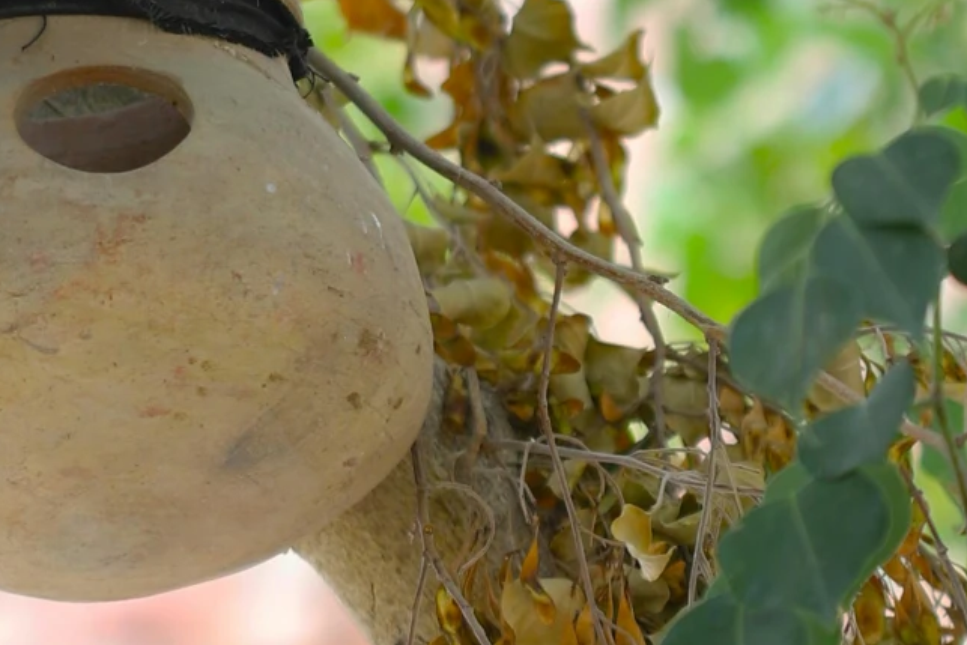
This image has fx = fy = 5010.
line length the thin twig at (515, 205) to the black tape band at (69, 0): 0.15 metres
